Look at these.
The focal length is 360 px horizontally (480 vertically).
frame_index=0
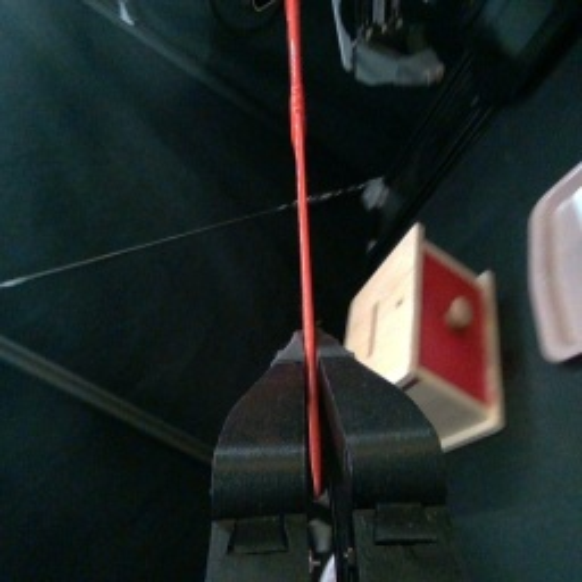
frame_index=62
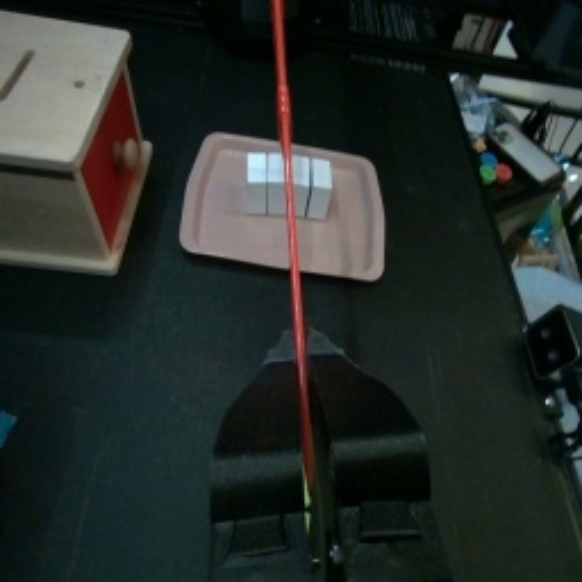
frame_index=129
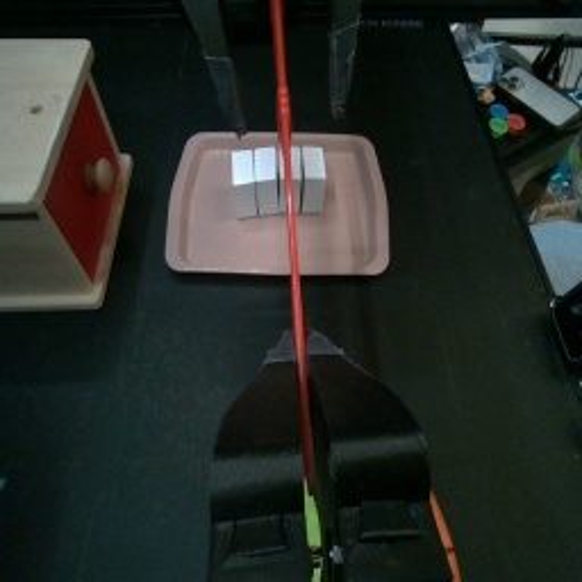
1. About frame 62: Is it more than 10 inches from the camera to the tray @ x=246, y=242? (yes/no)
Yes.
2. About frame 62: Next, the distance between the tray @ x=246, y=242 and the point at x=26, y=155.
~7.9 inches.
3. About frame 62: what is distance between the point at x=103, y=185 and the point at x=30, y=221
~2.6 inches.
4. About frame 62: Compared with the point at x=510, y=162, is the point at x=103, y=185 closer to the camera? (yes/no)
Yes.
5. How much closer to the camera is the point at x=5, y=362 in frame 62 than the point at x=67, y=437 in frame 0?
9.5 inches.
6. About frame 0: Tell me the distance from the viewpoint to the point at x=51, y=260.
~24.1 inches.
